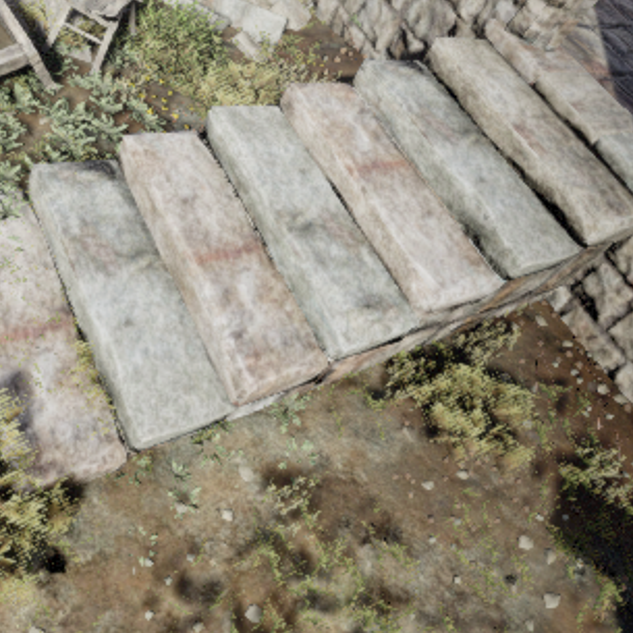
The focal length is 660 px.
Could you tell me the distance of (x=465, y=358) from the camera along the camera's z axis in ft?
20.1

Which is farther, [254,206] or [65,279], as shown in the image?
[254,206]

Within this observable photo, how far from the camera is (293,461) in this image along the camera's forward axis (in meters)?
4.99

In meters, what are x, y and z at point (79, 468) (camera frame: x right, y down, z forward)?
(-1.53, 0.96, 4.19)

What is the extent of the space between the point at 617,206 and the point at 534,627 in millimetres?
3328

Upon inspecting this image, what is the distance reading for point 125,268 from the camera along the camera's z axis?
15.8ft

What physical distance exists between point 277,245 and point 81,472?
217cm

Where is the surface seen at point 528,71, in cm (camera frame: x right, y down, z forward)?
(196, -234, 640)

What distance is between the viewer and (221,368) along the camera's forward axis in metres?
4.68

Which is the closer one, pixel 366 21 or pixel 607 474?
pixel 607 474

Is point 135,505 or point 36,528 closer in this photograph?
point 36,528

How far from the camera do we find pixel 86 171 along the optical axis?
515cm

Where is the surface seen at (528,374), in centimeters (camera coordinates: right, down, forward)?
(184, 49, 628)

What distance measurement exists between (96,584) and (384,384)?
2699mm

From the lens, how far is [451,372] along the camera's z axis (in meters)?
5.76

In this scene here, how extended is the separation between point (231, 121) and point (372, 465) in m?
3.00

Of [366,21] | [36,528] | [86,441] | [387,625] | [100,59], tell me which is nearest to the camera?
[36,528]

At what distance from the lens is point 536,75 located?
20.8ft

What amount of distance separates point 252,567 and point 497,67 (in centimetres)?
495

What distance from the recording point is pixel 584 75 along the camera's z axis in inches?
263

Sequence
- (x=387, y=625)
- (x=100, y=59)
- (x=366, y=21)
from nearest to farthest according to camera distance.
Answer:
(x=387, y=625)
(x=100, y=59)
(x=366, y=21)

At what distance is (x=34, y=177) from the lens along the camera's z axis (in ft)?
16.1

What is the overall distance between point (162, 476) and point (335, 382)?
5.31ft
